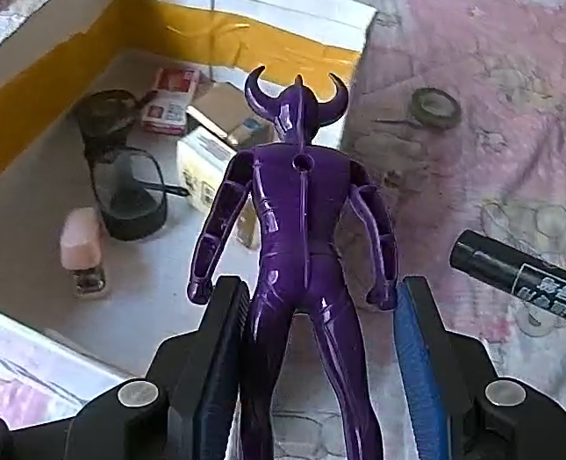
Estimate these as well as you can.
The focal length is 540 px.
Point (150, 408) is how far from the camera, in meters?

roughly 0.079m

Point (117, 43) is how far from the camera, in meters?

roughly 0.452m

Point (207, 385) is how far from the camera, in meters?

roughly 0.088m

